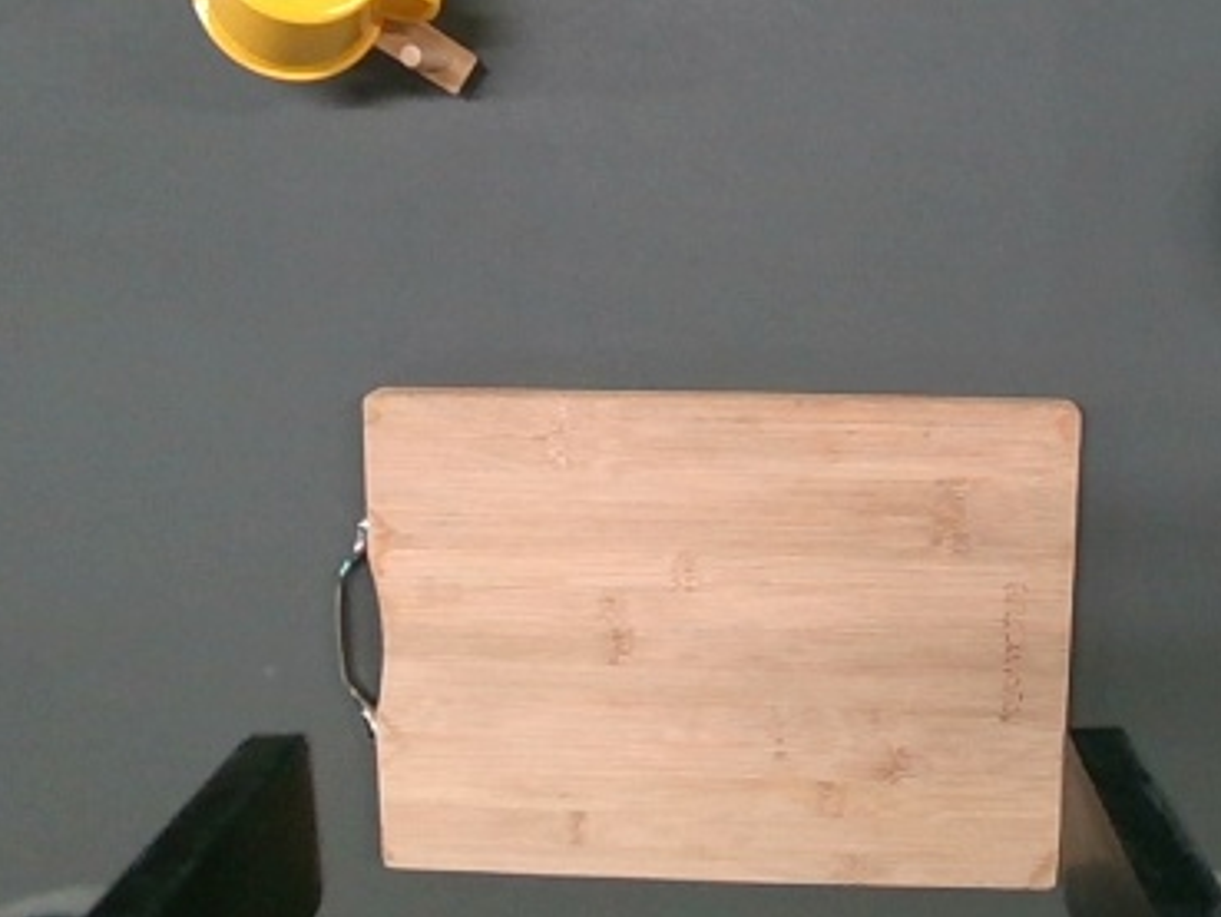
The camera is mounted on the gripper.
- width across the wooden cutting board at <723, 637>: 322 mm.
